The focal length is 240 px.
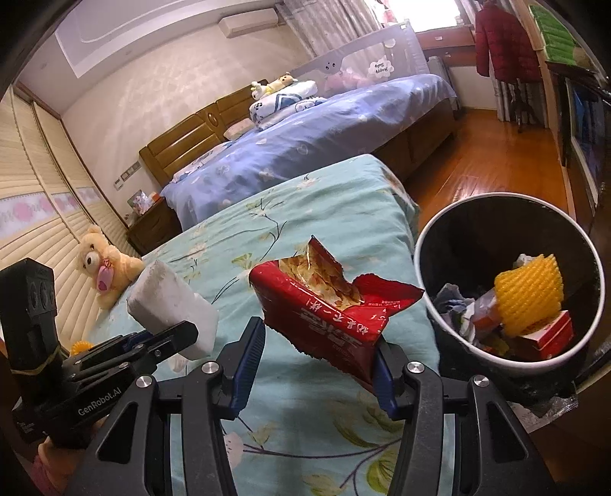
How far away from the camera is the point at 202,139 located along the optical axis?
2.092 meters

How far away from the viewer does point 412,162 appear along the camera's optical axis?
1058mm

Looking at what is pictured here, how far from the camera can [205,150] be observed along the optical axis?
2146 millimetres

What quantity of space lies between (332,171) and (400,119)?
2.555 ft

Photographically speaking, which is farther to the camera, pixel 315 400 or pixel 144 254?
pixel 144 254

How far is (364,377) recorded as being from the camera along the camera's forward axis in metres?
0.099

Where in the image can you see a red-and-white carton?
(550, 336)

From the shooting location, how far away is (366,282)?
4.68 inches

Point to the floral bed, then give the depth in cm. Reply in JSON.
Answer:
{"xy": [305, 197], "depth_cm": 34.5}

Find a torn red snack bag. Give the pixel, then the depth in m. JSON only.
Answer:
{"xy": [327, 308], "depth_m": 0.095}

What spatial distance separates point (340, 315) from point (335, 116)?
845 millimetres

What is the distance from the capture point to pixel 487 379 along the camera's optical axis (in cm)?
6.2

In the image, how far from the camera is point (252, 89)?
1.512 m

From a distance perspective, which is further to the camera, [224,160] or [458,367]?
[224,160]

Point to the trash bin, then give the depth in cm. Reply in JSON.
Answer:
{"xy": [420, 262], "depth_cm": 19.4}

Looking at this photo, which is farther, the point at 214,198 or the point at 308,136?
the point at 308,136

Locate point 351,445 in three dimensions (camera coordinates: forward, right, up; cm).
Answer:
(10.1, 2.3, -10.2)

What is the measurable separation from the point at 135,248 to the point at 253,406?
2.336 m

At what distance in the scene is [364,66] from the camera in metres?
1.436

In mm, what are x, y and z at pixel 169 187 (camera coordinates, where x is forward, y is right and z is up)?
(1802, -1283, 683)

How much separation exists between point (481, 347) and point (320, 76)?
2526 mm
